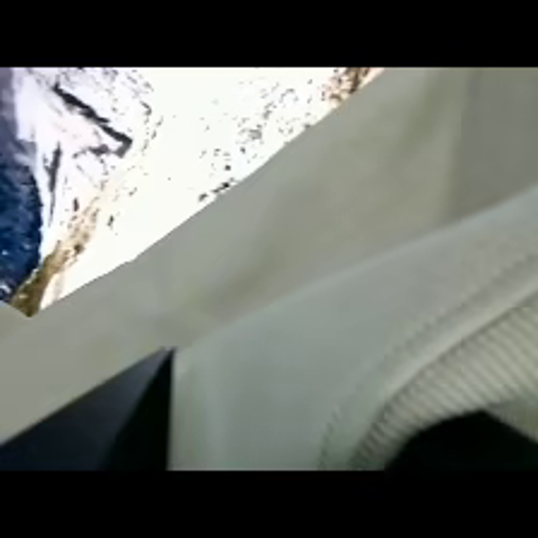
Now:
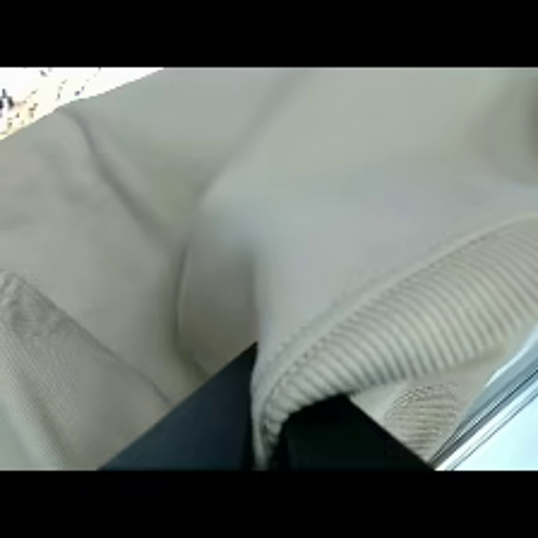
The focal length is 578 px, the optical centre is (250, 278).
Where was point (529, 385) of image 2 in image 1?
out of view
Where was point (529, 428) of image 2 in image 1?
out of view
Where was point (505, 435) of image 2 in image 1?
out of view
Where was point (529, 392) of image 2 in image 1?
out of view
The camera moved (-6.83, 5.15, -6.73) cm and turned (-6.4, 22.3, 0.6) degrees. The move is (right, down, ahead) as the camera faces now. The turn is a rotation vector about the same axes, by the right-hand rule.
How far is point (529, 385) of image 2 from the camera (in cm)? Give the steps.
In image 1: out of view, so can't triangulate
Depth ≈ 47.2 cm
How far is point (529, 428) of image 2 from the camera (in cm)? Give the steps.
In image 1: out of view, so can't triangulate
Depth ≈ 47.9 cm
